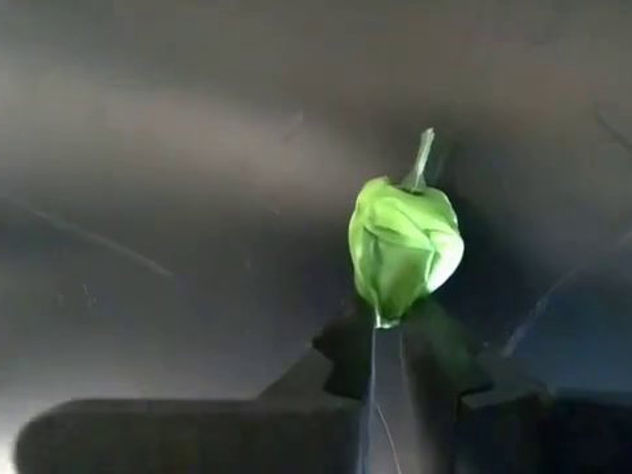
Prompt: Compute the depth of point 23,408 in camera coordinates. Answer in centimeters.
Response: 15.6cm.

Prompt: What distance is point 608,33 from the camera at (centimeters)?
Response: 8.5cm.

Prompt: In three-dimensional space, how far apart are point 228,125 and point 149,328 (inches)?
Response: 2.6in.

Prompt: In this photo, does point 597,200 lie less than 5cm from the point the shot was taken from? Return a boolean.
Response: False

